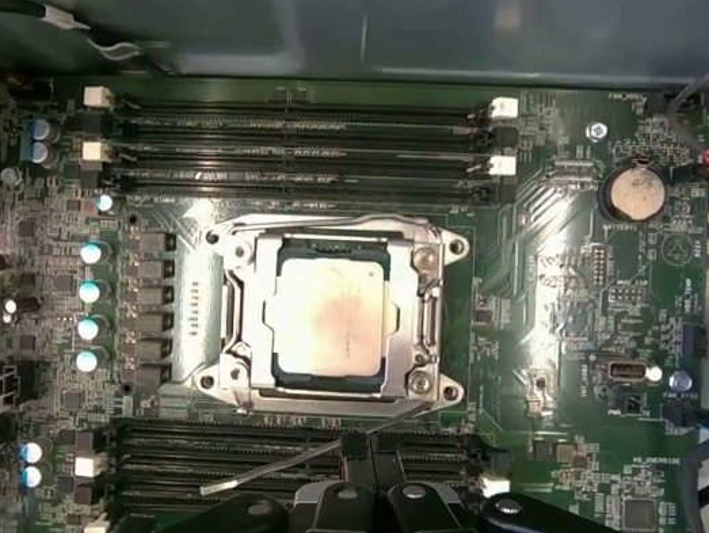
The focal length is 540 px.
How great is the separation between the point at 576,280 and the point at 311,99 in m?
0.123

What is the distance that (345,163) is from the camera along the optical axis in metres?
0.203

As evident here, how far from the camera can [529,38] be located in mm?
168

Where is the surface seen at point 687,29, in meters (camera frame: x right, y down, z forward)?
(0.098, -0.070, 0.158)

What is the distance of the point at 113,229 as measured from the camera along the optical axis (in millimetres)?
206

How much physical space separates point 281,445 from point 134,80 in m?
0.152

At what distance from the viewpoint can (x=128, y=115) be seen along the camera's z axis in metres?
0.200

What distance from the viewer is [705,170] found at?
190mm

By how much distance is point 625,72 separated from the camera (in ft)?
0.638

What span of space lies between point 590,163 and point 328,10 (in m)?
0.116

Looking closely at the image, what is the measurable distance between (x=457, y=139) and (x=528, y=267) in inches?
2.19

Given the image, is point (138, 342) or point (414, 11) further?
point (138, 342)

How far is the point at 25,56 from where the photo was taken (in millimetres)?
186

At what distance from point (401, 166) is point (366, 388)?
0.084 m

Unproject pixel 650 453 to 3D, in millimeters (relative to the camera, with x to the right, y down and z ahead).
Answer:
(112, 71, 209)

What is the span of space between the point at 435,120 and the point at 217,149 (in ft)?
0.274

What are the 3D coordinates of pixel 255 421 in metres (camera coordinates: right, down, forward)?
(-0.038, 0.059, 0.207)

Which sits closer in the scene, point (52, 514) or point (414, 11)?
point (414, 11)

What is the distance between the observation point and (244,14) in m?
0.159

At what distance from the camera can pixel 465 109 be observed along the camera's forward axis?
202 mm

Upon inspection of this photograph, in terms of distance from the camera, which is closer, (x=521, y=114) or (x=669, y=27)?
(x=669, y=27)
